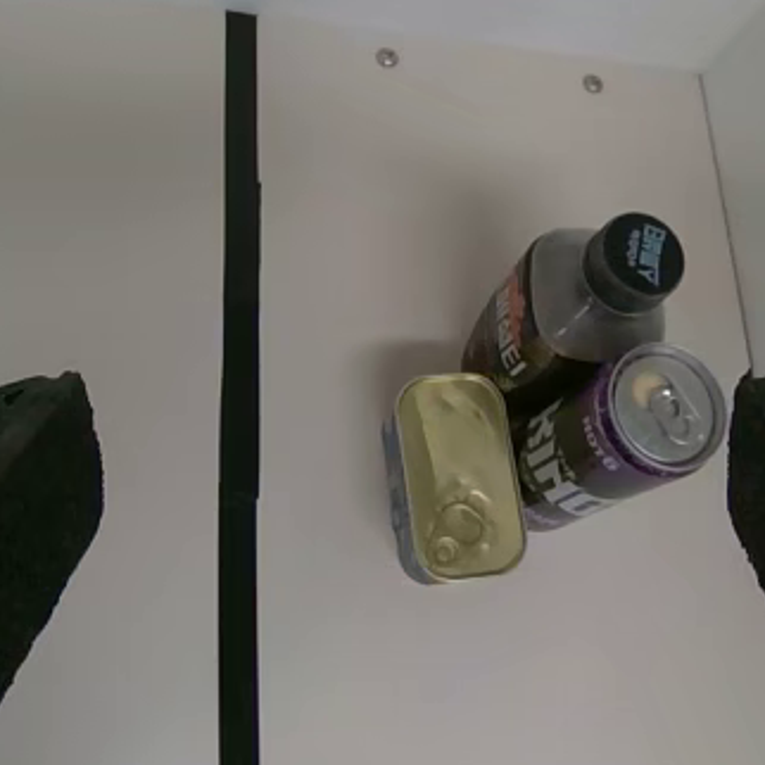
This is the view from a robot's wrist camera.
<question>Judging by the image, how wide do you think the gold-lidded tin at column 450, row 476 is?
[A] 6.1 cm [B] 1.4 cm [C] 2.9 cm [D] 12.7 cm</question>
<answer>A</answer>
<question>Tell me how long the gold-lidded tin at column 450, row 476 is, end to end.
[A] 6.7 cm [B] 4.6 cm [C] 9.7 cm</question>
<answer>C</answer>
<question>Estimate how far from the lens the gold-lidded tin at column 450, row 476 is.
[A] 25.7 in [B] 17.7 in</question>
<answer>B</answer>
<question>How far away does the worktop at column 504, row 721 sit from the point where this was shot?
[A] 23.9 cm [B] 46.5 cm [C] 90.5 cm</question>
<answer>B</answer>
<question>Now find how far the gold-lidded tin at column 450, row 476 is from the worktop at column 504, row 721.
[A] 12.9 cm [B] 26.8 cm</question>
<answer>A</answer>
